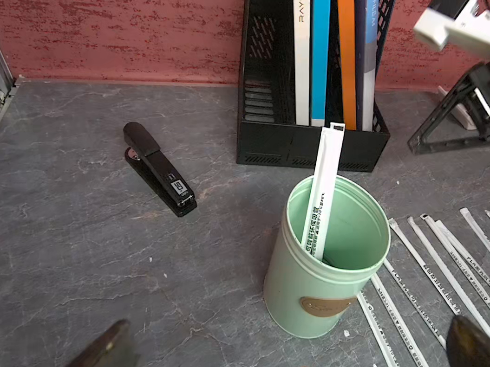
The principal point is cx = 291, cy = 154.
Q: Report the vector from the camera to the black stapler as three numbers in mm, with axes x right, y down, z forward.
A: [-203, 5, 444]
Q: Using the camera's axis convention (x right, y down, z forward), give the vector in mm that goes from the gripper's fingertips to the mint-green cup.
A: [19, 69, 201]
